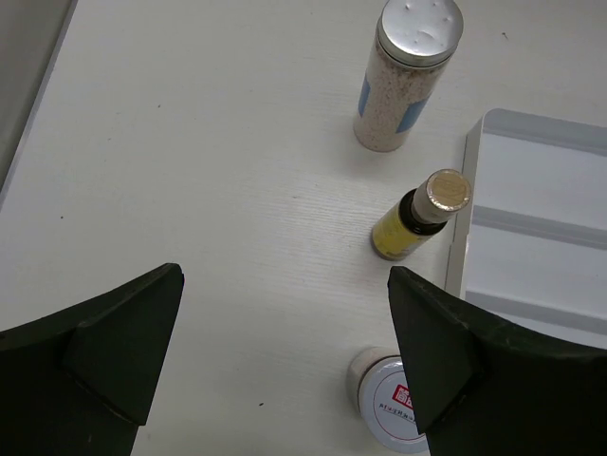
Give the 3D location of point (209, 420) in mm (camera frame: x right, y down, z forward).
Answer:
(-80, 173, 339)

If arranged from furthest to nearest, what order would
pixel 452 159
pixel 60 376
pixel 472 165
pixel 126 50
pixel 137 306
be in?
pixel 126 50, pixel 452 159, pixel 472 165, pixel 137 306, pixel 60 376

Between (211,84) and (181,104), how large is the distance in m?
0.040

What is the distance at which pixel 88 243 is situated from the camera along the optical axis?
378mm

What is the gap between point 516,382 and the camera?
0.062 m

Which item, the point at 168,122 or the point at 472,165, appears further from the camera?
the point at 168,122

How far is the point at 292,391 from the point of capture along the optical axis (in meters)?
0.342

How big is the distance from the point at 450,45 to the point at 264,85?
0.707ft

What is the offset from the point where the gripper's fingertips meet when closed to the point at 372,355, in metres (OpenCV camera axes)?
(0.069, 0.088, 0.163)

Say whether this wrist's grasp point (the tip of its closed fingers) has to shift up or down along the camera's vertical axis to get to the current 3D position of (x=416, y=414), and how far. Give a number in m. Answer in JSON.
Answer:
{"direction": "down", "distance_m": 0.040}

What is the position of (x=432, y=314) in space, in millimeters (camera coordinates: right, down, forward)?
(37, 22, 100)

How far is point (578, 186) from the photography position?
37.4 centimetres

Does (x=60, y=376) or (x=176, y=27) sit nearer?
(x=60, y=376)

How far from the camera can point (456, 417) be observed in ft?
0.281

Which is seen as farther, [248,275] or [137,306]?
[248,275]

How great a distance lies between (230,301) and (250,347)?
4.7cm

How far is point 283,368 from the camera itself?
0.347 metres

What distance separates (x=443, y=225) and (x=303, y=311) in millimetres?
160

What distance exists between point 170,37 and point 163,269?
38.9 cm

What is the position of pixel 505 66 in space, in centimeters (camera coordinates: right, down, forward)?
(23.3, -18.3, 41.1)

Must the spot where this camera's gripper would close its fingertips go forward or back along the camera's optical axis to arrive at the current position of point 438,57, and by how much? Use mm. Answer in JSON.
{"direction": "forward", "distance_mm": 107}

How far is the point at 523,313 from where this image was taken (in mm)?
347

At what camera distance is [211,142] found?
0.399m

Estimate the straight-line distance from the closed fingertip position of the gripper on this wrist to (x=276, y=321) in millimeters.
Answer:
218

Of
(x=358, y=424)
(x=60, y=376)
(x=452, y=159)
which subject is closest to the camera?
(x=60, y=376)

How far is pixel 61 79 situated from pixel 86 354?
0.450 metres

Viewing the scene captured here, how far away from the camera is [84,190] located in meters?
0.390
